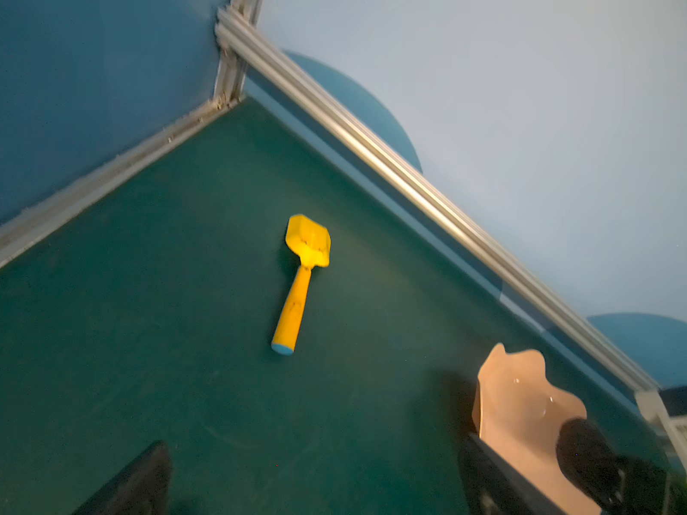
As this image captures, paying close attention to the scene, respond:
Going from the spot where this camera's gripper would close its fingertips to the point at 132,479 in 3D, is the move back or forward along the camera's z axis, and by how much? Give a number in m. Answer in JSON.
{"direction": "back", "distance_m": 0.028}

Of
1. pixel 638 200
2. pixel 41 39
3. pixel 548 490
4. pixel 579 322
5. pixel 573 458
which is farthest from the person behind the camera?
pixel 579 322

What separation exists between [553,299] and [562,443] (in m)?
0.248

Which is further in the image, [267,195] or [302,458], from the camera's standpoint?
[267,195]

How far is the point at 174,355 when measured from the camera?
0.818 feet

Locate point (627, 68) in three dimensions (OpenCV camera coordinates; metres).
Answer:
(0.329, -0.207, 0.378)

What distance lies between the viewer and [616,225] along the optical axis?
0.482 m

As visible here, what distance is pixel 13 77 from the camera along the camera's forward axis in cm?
20.8

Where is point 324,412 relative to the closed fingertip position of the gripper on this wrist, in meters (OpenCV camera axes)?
(-0.012, 0.101, 0.208)

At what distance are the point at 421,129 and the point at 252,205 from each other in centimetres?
29.2

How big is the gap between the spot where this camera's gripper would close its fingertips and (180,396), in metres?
0.208

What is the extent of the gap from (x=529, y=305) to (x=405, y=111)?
0.394 metres

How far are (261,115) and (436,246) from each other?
375mm

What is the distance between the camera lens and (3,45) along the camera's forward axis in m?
0.193

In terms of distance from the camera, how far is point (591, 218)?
486 mm

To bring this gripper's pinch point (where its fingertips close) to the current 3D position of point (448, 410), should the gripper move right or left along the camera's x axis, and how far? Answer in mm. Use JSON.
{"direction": "right", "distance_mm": 147}

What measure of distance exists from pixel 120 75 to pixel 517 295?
2.193 feet

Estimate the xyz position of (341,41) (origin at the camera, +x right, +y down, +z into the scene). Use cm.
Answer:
(-0.6, -29.7, 43.5)

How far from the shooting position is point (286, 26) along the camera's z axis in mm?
440

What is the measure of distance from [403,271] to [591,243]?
308 millimetres

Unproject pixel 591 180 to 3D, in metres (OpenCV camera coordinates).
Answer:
(0.354, -0.103, 0.457)

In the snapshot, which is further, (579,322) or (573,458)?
(579,322)

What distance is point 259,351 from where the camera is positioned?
0.292m

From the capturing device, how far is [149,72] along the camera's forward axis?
1.101 feet

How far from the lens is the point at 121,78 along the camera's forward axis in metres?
0.302

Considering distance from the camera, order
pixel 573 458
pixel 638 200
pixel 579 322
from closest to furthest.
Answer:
1. pixel 573 458
2. pixel 638 200
3. pixel 579 322

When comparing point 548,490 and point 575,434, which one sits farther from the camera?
point 548,490
